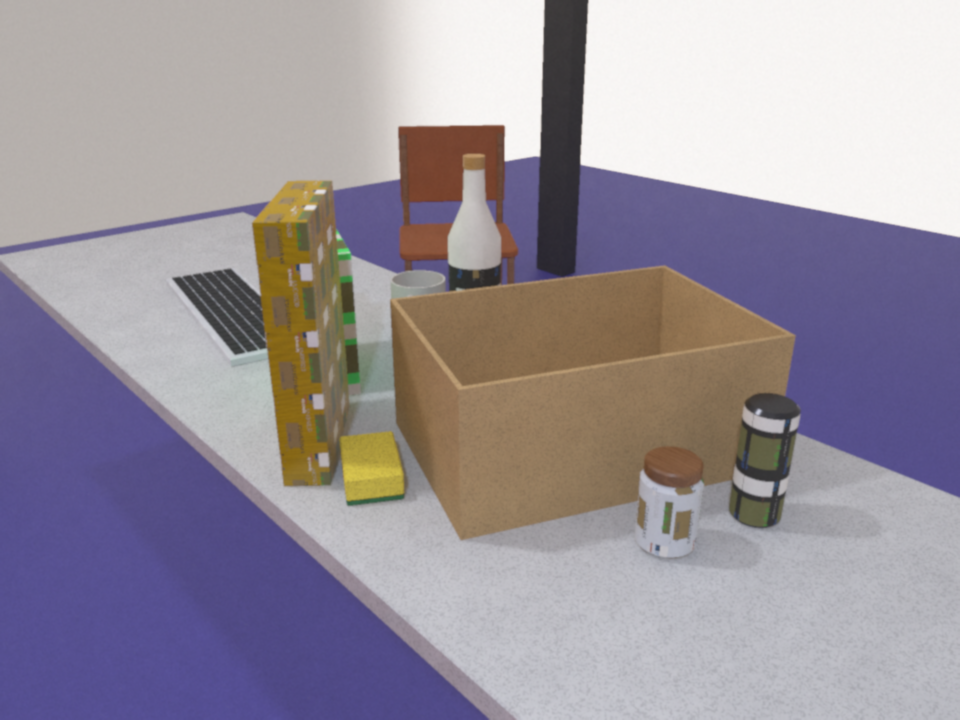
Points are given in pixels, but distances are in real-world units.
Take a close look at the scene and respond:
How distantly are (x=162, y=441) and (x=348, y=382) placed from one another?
1740mm

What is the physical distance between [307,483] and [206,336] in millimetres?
503

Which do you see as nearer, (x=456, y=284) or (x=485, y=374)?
(x=485, y=374)

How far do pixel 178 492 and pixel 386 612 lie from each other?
1.79 m

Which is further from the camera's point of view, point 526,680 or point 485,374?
point 485,374

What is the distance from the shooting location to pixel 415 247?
2987mm

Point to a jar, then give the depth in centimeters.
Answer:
(669, 502), 75.3 centimeters

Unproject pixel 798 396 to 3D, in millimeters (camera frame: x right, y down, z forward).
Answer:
(1143, 131, 2885)

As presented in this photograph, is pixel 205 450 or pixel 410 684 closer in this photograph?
pixel 205 450

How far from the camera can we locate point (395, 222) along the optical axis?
5.11m

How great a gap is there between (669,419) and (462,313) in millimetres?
295

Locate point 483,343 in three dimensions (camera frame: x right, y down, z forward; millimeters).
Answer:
(4, -21, 1026)

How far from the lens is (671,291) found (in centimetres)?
106.5

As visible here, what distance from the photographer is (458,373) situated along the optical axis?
3.381ft

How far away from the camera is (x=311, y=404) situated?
86.0 cm

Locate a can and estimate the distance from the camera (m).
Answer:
[763,459], 0.793 m

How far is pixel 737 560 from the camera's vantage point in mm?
783

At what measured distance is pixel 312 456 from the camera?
34.90 inches

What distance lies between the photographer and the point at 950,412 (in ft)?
9.10
